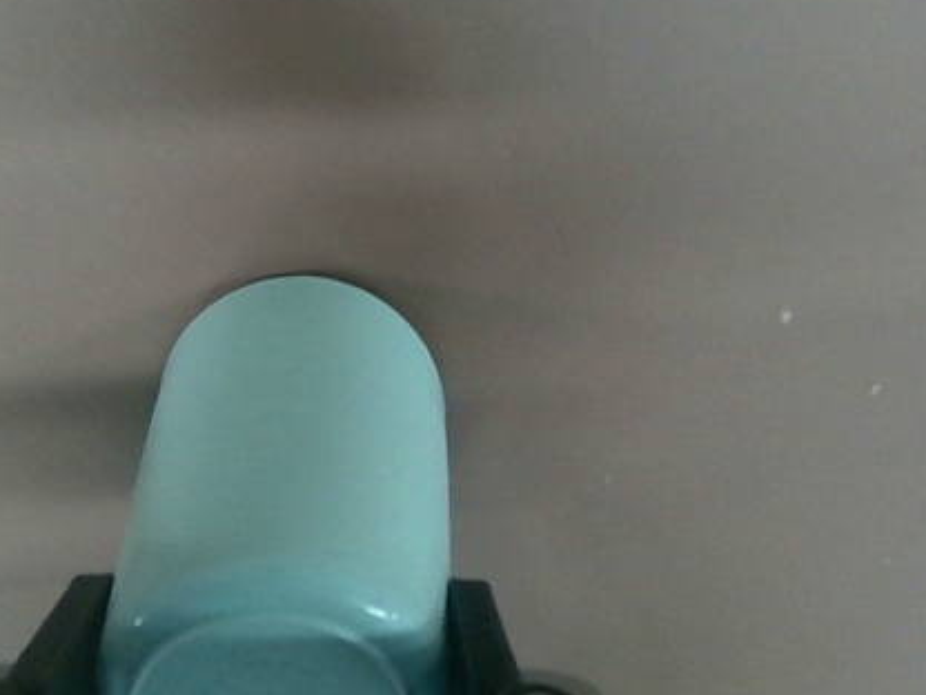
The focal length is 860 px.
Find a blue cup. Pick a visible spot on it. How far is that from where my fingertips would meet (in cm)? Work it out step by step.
Where the fingertips would meet: pixel (287, 622), depth ≈ 16.4 cm
Blue cup: pixel (277, 684), depth ≈ 13.0 cm
Forward = object depth - fingertip depth = 13.0 - 16.4 = -3.4 cm
Right of the fingertips ≈ 0.1 cm
Down from the fingertips ≈ -0.3 cm
Straight-line distance = sqrt(forward^2 + right^2 + down^2) = sqrt((-3.4)^2 + 0.1^2 + (-0.3)^2) = 3.4 cm
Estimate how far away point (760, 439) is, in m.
0.212
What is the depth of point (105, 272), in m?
0.195
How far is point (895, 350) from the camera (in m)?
0.202
